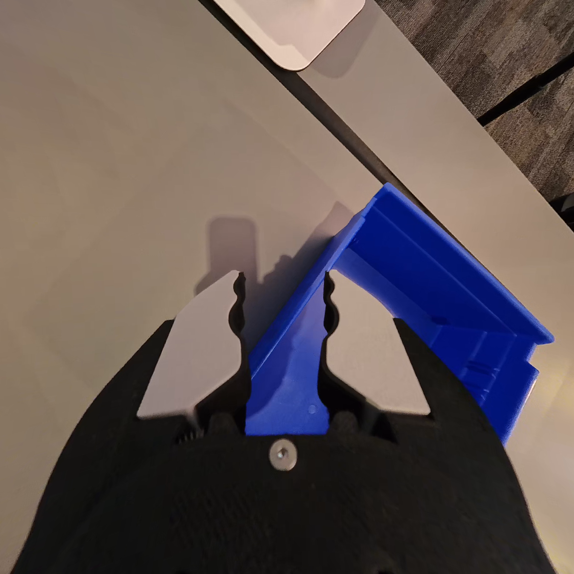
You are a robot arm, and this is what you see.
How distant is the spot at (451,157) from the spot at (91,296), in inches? About 18.0 inches.
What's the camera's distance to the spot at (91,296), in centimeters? It's 22.6 centimeters away.
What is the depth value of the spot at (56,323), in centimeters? That's 21.9 centimeters.
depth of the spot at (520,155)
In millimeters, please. Close to 1323 millimeters.
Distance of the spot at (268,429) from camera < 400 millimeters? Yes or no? Yes
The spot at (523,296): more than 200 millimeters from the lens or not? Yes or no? Yes
